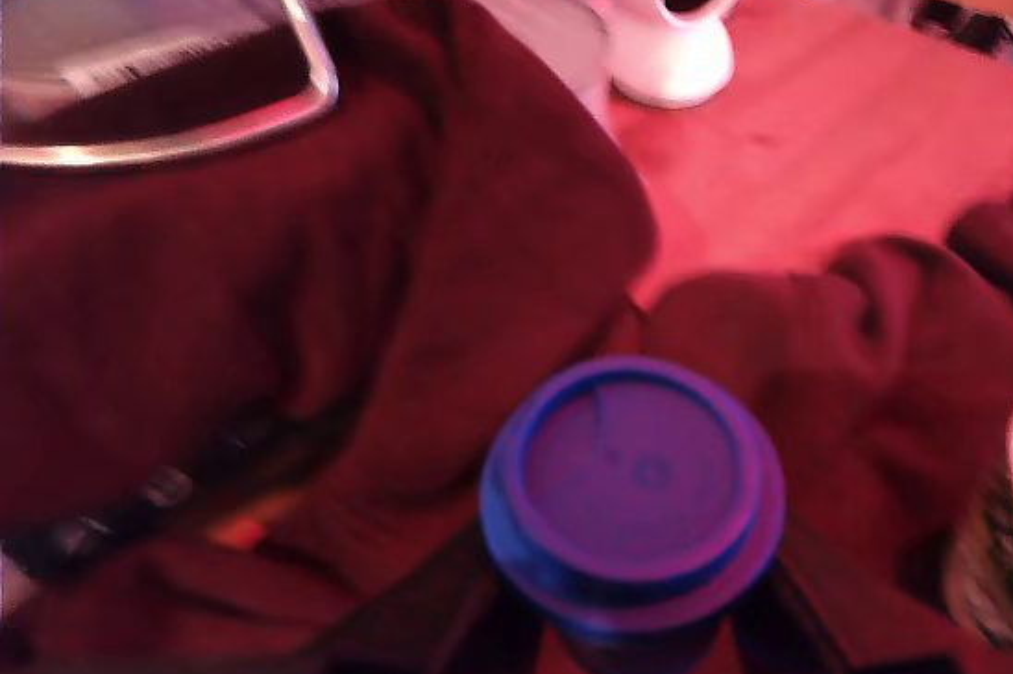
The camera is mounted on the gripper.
the dark blue coffee capsule at column 633, row 492 width ... 0.03 m
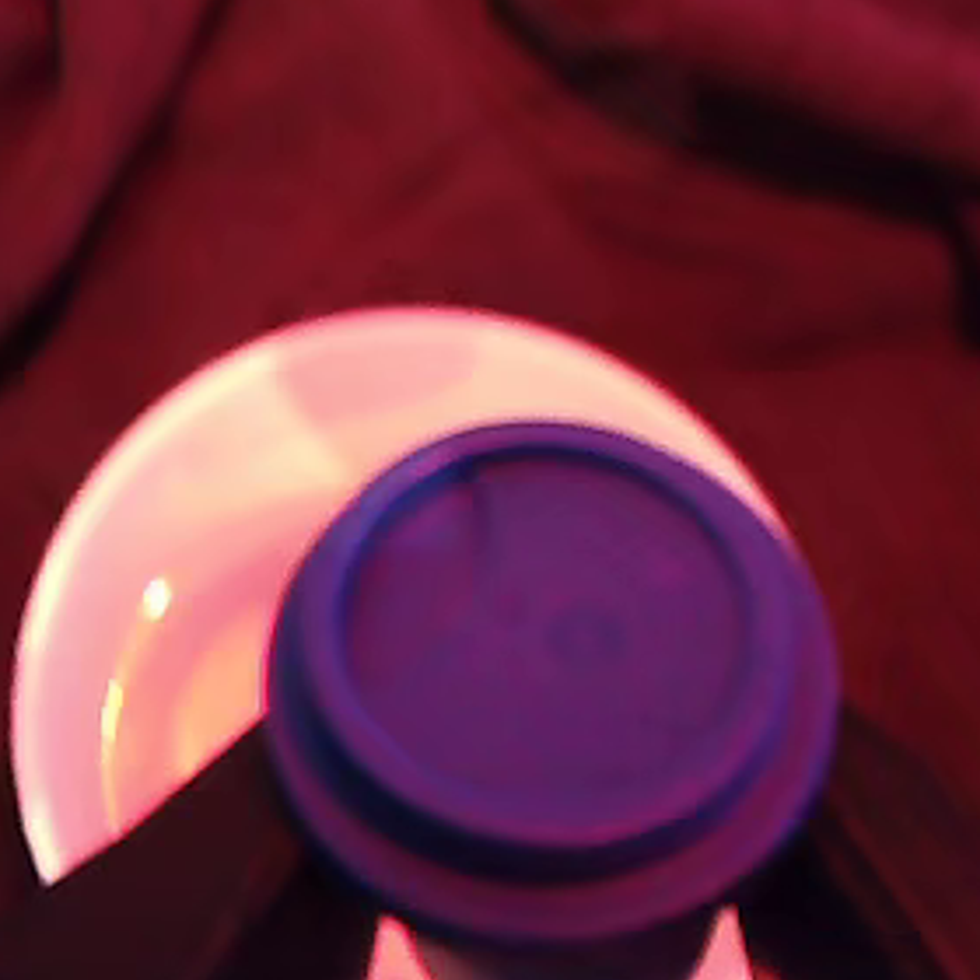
the dark blue capsule at column 551, row 670 width ... 0.03 m
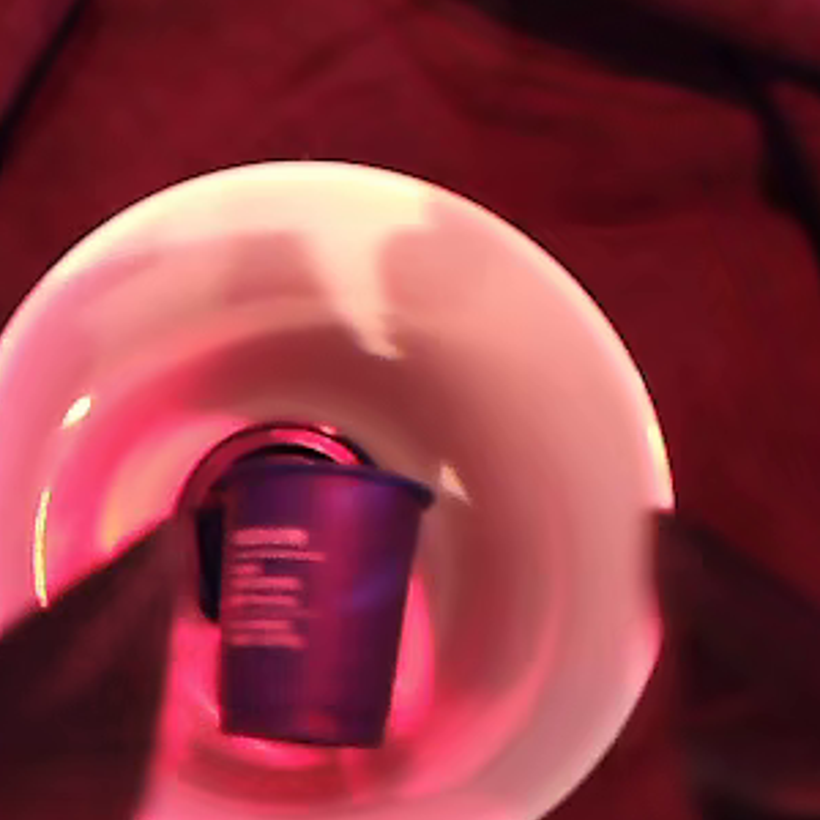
the dark blue tapered plastic capsule at column 304, row 599 width ... 0.03 m
